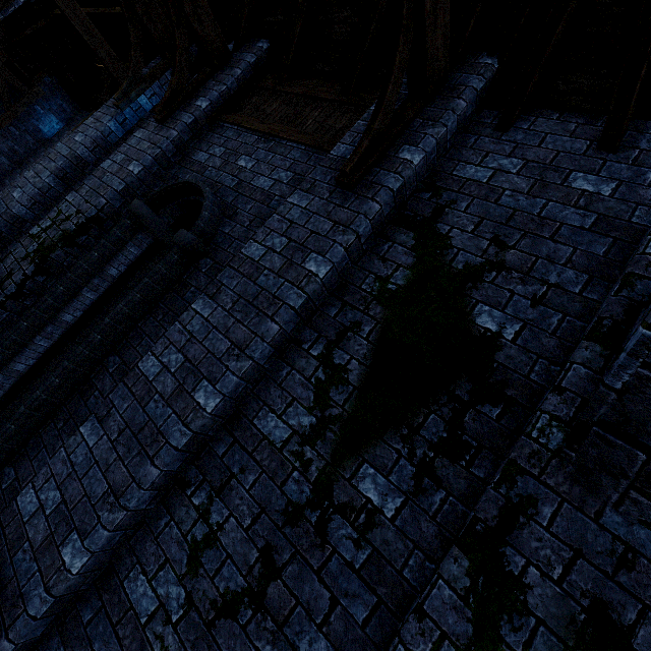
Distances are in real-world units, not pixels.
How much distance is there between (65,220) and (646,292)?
21.8 ft

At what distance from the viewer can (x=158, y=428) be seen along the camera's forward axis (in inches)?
107

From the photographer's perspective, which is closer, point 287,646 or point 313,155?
point 287,646

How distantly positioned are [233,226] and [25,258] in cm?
325

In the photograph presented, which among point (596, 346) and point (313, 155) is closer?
point (596, 346)

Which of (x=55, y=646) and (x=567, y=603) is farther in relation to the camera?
(x=55, y=646)

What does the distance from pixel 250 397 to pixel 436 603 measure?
192cm

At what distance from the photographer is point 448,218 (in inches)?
122

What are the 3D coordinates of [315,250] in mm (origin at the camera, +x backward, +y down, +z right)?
(-3047, -700, -90)

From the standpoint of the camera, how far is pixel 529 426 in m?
1.96

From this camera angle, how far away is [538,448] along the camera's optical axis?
1.87m

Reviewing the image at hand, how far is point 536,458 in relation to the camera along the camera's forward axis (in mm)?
1852

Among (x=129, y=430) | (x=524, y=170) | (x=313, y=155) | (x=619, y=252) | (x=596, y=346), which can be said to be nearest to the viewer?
(x=596, y=346)

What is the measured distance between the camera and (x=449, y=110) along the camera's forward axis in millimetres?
3318

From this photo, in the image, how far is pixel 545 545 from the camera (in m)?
1.68

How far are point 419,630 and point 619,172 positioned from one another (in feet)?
12.1

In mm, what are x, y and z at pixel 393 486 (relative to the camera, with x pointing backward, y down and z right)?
(-2268, 1123, 471)

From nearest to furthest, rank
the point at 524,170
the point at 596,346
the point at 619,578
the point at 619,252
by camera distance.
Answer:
the point at 619,578
the point at 596,346
the point at 619,252
the point at 524,170

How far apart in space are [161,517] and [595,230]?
4235 millimetres

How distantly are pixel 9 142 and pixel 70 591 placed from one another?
68.1 ft

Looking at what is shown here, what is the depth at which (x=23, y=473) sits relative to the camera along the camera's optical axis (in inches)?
131

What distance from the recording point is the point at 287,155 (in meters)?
4.32

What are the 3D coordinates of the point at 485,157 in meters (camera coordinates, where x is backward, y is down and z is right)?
(-3.28, -1.70, 1.61)
